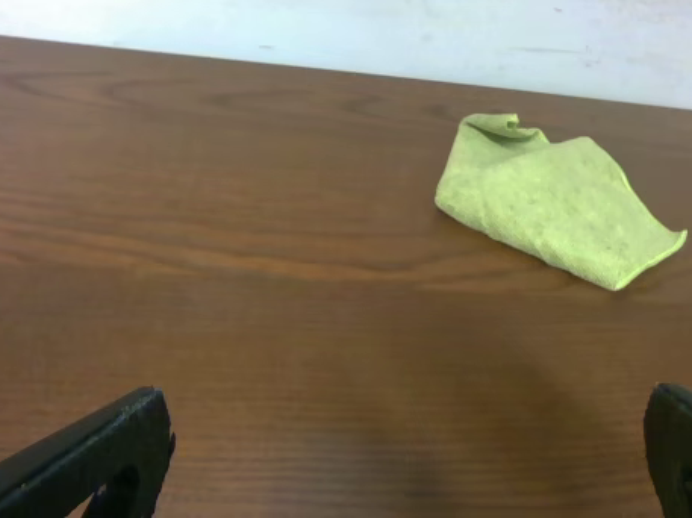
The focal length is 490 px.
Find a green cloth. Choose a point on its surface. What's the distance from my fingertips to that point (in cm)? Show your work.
Where the fingertips would meet: at (398, 423), depth ≈ 9.5 cm
Green cloth: at (541, 193), depth ≈ 38.6 cm
Ahead = object depth - fingertip depth = 38.6 - 9.5 = 29.1 cm
Right of the fingertips ≈ 11.1 cm
Down from the fingertips ≈ -7.4 cm
Total distance = √(ahead² + right² + down²) = √(29.1² + 11.1² + (-7.4)²) = 32.0 cm
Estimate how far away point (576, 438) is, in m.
0.263
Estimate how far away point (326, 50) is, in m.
0.585
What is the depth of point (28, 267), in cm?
30.2
